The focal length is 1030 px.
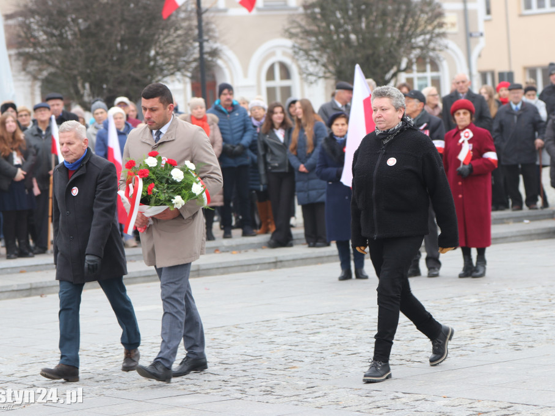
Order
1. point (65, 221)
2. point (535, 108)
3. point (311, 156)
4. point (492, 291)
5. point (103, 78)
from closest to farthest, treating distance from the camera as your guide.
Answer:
1. point (65, 221)
2. point (492, 291)
3. point (311, 156)
4. point (535, 108)
5. point (103, 78)

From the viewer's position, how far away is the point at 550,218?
18.6 m

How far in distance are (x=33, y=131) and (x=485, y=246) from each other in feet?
22.6

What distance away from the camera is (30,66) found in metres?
28.6

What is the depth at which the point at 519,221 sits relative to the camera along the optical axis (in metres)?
18.4

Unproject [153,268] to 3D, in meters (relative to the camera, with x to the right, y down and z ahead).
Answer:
(-1.66, 0.80, 13.79)

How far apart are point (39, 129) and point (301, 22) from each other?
2226cm

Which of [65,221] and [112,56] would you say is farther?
[112,56]

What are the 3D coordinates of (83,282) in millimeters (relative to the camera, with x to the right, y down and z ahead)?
(-1417, 546, 7537)

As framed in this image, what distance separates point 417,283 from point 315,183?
2.98m

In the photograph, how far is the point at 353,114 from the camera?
12.4m

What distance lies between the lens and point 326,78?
35.4m

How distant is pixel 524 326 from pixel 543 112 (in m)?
11.4

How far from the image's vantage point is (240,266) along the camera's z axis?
1427 centimetres

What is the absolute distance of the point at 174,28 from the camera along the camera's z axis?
27.5 meters

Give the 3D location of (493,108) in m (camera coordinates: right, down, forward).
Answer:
(4.14, -1.91, 19.78)

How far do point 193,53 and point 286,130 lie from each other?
13.7m

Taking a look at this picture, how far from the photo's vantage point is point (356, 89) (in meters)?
12.6

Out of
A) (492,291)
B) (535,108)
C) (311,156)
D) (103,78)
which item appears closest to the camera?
(492,291)

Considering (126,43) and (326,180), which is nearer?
(326,180)

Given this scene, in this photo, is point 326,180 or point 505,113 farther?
point 505,113

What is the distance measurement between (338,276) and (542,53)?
127ft

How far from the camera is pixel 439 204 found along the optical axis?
7.28m
